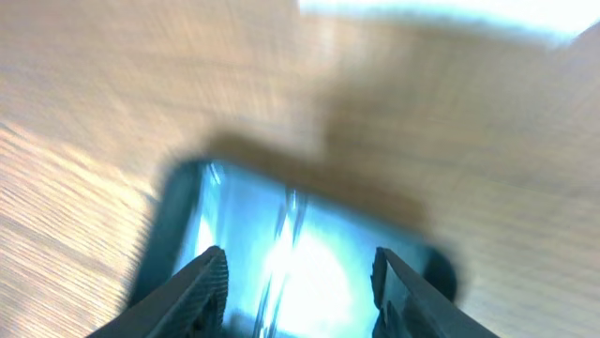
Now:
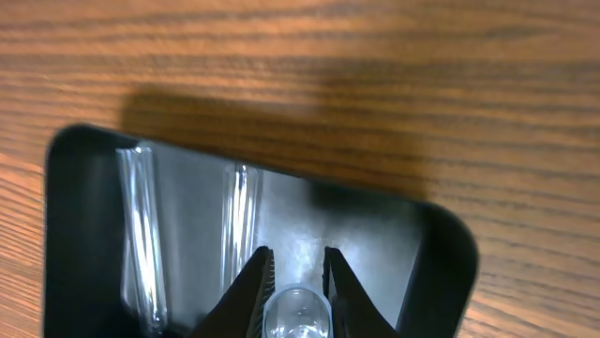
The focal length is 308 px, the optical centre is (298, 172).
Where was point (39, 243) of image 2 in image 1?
[106, 240]
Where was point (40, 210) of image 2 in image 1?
[113, 211]
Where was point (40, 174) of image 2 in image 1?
[122, 181]
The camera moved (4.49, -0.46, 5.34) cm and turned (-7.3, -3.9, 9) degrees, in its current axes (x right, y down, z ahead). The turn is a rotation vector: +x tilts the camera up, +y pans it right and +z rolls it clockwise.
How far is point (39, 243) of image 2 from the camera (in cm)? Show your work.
Match in image 1: (106, 240)
Lens distortion: small
Corrected for the turn = (106, 240) rotated by (7.3, 3.9, -9) degrees = (147, 224)
Shift in x = 147 - 39 = 108 px
Pixels from centre = 147 - 298 = -151 px
Depth = (focal length * move right - pixels from centre * move ahead) / shift = (308 * 4.49 - (-151) * 5.34) / 108 = (1382.92 - (-806.34)) / 108 = 2189.26 / 108 = 20.3 cm
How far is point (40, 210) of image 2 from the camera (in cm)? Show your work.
Match in image 1: (113, 211)
Lens distortion: small
Corrected for the turn = (113, 211) rotated by (7.3, 3.9, -9) degrees = (147, 196)
Shift in x = 147 - 40 = 107 px
Pixels from centre = 147 - 298 = -151 px
Depth = (focal length * move right - pixels from centre * move ahead) / shift = (308 * 4.49 - (-151) * 5.34) / 107 = (1382.92 - (-806.34)) / 107 = 2189.26 / 107 = 20.5 cm
